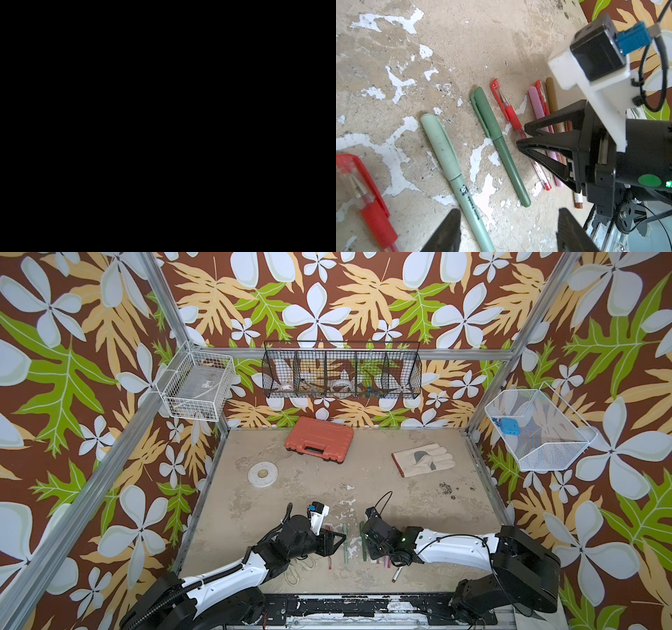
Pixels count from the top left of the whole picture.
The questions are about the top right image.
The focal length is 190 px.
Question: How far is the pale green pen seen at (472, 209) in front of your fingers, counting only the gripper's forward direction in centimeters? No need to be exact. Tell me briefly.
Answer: Close to 5 centimeters.

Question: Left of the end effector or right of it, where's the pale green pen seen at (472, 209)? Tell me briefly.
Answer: Left, I think.

